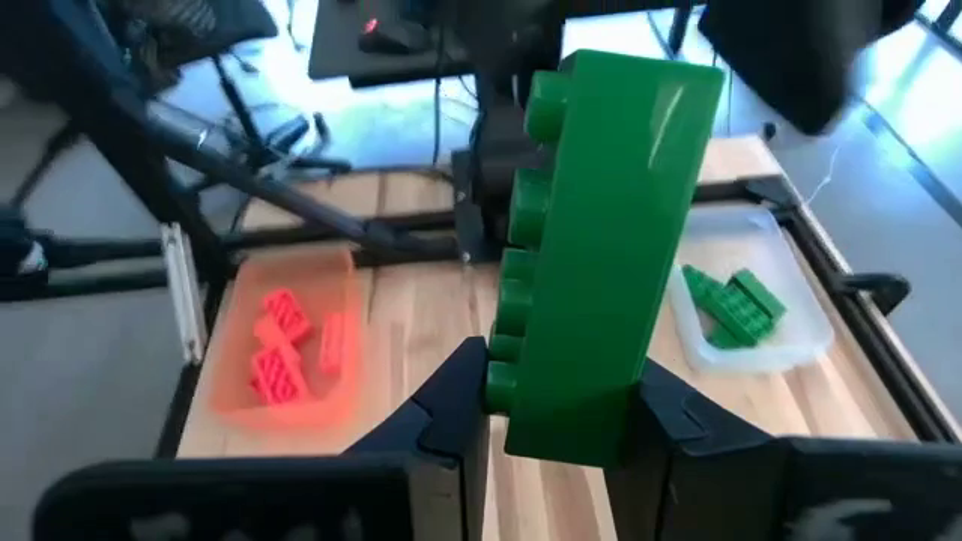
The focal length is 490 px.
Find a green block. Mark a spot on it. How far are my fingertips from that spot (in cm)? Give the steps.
Where the fingertips would meet: at (537, 355), depth ~ 10.9 cm
Green block: at (623, 107), depth ~ 6.8 cm
Forward = object depth - fingertip depth = 6.8 - 10.9 = -4.1 cm
Right of the fingertips ~ 0.8 cm
Down from the fingertips ~ -4.2 cm
Straight-line distance = sqrt(forward**2 + right**2 + down**2) = sqrt((-4.1)**2 + 0.8**2 + (-4.2)**2) = 5.9 cm
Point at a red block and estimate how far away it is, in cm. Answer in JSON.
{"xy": [281, 305], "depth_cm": 55.8}
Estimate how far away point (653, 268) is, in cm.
7.4
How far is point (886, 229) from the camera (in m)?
1.808
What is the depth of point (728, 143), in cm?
73.3
